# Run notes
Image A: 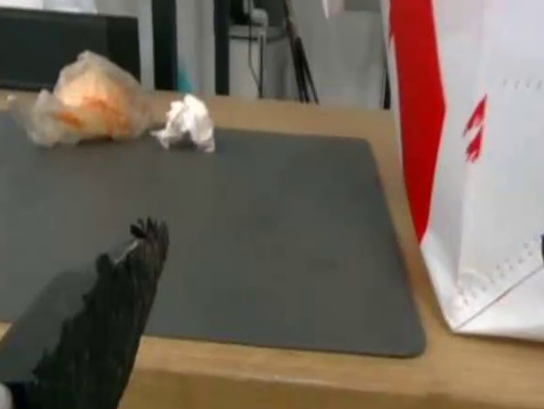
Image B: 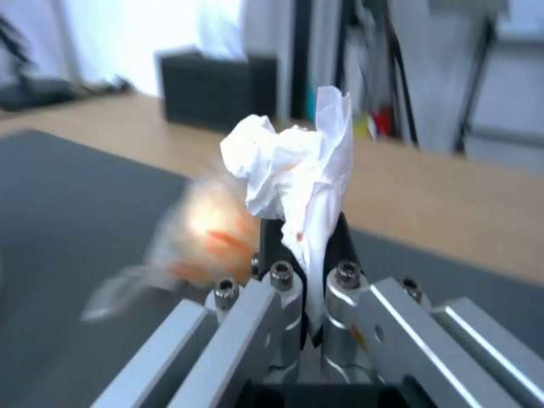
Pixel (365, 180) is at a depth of 39.0 centimeters.
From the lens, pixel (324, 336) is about 10.0 centimeters away.
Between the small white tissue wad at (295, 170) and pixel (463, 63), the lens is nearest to the small white tissue wad at (295, 170).
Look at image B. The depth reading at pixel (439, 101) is 244.3 centimeters.
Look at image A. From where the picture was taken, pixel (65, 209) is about 38.1 centimeters away.
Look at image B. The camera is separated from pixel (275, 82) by 53.3 centimeters.
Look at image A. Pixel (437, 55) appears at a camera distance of 22.1 centimeters.
